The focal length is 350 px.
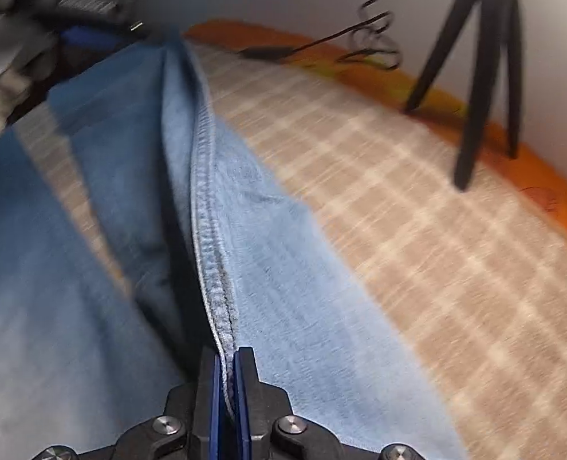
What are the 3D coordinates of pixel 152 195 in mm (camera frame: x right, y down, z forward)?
(-93, -26, 242)

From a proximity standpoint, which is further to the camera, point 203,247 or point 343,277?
point 343,277

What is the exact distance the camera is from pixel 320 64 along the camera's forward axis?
359 millimetres

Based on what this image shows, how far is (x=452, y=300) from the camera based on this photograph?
19.2cm

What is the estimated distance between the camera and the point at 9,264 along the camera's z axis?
204 mm

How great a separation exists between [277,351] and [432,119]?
0.26 m

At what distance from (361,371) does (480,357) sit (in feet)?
0.26

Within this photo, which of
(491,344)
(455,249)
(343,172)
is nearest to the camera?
(491,344)

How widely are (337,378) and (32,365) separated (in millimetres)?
174

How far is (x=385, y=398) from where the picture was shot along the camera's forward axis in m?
0.14

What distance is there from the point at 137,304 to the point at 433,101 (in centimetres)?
32.0

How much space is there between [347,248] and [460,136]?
0.17 metres

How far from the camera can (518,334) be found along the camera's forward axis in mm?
176

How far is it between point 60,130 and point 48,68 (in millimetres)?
127

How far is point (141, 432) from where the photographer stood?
66 mm

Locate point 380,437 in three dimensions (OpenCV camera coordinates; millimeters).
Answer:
(47, 89, 133)

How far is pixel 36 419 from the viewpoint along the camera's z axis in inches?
5.58

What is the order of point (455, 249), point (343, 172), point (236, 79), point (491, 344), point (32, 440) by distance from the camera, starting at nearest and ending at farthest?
point (32, 440), point (491, 344), point (455, 249), point (343, 172), point (236, 79)

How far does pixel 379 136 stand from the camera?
10.94 inches

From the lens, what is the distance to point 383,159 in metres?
0.26

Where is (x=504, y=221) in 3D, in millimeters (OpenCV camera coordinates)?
(166, -10, 226)

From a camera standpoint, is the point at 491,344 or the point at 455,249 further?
the point at 455,249

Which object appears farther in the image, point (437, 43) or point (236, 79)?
point (236, 79)
